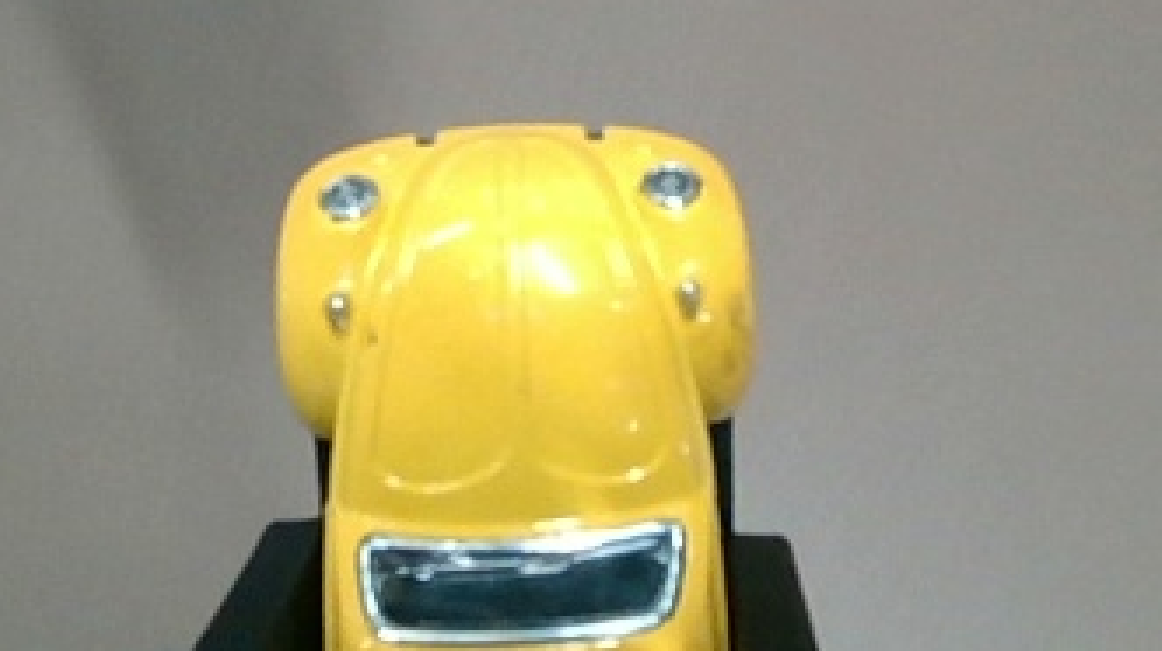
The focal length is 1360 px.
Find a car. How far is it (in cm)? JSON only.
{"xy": [512, 302], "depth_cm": 12.7}
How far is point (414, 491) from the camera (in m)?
0.125
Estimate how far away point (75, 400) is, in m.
0.272
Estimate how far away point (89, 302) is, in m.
0.270
